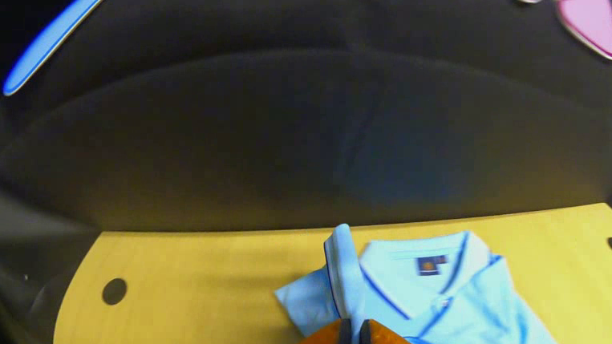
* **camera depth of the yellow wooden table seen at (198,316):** 231mm.
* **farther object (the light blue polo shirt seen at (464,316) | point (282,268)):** Point (282,268).
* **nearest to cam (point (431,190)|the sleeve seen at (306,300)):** The sleeve seen at (306,300).
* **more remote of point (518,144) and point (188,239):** Point (188,239).
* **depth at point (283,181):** 252mm.
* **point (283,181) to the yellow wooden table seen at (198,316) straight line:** 200mm.
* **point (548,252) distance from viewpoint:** 226mm.
